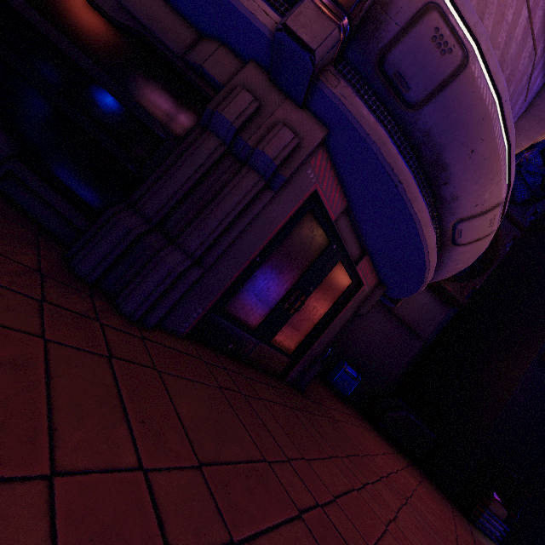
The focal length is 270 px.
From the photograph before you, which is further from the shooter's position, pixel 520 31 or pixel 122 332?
pixel 520 31

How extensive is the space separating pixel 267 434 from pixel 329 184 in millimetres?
3146

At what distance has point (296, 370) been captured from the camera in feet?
18.4

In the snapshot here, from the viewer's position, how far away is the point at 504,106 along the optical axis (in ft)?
9.46

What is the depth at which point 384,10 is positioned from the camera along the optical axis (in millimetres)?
2436

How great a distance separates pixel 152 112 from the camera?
11.1 ft

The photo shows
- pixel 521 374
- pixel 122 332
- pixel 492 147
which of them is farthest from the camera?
pixel 521 374

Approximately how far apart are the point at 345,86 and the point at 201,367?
328cm

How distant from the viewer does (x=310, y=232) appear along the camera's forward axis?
411cm

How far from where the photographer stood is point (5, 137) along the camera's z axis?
298 cm

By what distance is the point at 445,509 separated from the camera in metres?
6.84

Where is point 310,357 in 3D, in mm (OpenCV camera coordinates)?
(793, 1773, 5703)

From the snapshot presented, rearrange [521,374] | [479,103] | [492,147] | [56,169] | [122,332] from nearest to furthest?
[122,332], [479,103], [492,147], [56,169], [521,374]

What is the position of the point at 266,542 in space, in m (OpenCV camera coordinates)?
(-0.03, 1.60, 1.61)

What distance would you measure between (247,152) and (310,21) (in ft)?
4.07

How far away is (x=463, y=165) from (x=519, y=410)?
36.1 feet

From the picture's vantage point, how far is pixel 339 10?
7.80ft

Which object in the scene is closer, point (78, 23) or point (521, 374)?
point (78, 23)

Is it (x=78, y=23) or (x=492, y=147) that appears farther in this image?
(x=78, y=23)

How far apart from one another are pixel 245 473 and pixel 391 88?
3.68m

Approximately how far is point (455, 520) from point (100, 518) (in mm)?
8923

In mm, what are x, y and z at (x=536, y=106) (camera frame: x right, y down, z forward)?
(5429, -3429, 5613)

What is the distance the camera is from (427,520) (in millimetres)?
4648
